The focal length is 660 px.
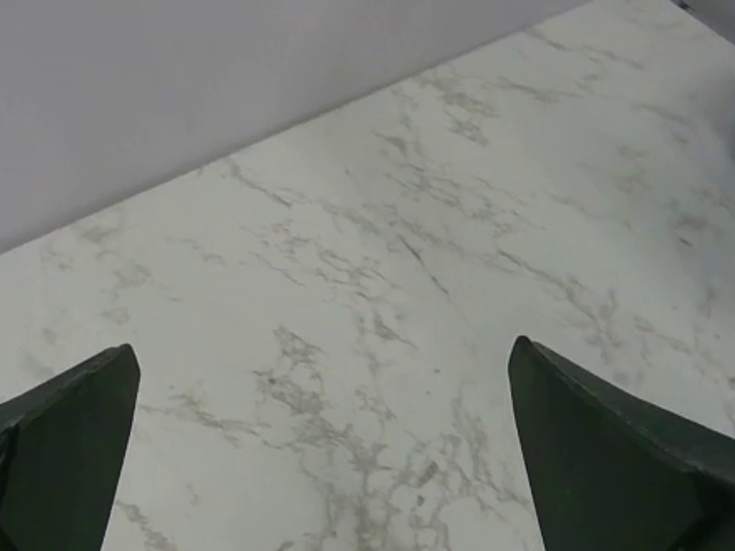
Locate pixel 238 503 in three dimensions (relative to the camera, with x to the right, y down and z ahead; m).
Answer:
(-0.104, 0.182, 0.516)

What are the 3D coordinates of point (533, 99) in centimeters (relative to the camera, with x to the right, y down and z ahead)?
(19.2, -20.5, 77.4)

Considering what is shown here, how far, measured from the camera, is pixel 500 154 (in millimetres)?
725

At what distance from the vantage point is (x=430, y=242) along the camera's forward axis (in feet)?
2.162

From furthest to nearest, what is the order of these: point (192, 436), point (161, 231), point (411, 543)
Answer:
point (161, 231), point (192, 436), point (411, 543)

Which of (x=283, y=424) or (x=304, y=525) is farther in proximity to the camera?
(x=283, y=424)

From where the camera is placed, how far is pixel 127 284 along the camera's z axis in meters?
0.625

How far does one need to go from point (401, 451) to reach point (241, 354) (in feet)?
0.545

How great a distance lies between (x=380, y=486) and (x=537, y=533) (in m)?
0.125

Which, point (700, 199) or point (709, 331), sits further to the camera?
point (700, 199)

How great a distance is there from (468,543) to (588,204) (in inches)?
14.43

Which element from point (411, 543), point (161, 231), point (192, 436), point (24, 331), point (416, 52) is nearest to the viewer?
point (411, 543)

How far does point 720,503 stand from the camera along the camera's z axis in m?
0.073

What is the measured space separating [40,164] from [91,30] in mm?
142

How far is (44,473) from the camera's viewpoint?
0.323 ft

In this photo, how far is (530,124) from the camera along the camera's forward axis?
0.752 metres

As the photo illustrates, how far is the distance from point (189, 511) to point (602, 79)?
2.161 ft

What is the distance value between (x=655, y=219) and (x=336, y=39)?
37.7 cm

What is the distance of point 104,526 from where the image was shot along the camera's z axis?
0.404 feet

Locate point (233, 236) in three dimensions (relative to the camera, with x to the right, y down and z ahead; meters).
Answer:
(-0.137, -0.040, 0.659)

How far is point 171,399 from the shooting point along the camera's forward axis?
56.2 cm

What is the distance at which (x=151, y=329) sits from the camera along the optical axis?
599 millimetres

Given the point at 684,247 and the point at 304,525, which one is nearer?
the point at 304,525
